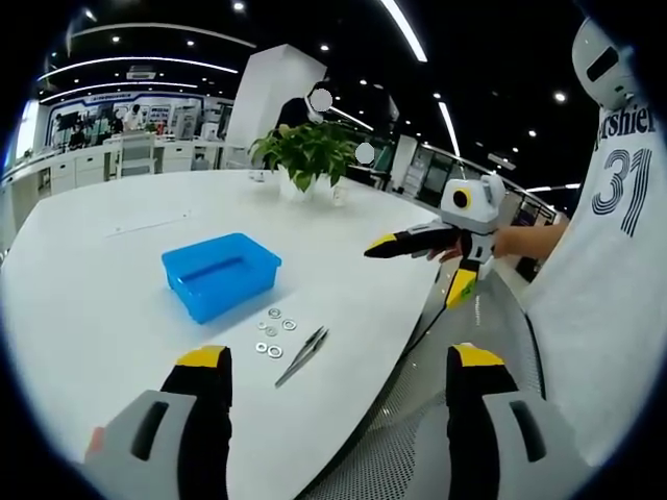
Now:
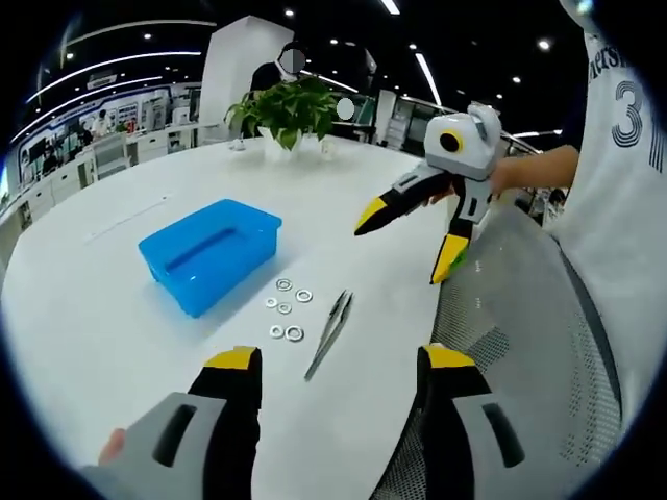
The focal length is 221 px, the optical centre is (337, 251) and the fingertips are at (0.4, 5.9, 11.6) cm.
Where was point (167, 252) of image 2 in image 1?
[184, 267]
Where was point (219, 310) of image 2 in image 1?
[220, 322]
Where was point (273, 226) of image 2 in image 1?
[274, 264]
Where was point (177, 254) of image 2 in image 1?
[192, 270]
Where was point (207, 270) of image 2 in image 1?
[216, 288]
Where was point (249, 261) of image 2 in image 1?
[250, 289]
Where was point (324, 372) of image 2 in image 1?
[292, 385]
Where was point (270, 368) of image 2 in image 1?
[251, 373]
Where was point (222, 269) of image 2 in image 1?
[228, 291]
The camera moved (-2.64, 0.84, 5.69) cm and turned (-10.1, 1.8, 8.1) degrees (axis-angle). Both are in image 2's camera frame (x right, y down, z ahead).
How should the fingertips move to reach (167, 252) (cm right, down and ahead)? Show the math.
Same point in image 1: (184, 267)
Lens distortion: too large to triangulate
Estimated depth ≈ 23.0 cm
Right of the camera ≈ -22.7 cm
Down from the camera ≈ 0.1 cm
From the fingertips = (right, down, depth) - fingertips = (-22.7, 0.1, 23.0) - (0.4, 5.9, 11.6) = (-23.1, -5.8, 11.4) cm
Between the fingers? no
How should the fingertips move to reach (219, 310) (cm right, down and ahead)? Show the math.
Same point in image 1: (220, 322)
Lens distortion: too large to triangulate
Estimated depth ≈ 20.6 cm
Right of the camera ≈ -12.6 cm
Down from the camera ≈ 6.3 cm
From the fingertips = (right, down, depth) - fingertips = (-12.6, 6.3, 20.6) - (0.4, 5.9, 11.6) = (-13.0, 0.4, 9.0) cm
Between the fingers? no
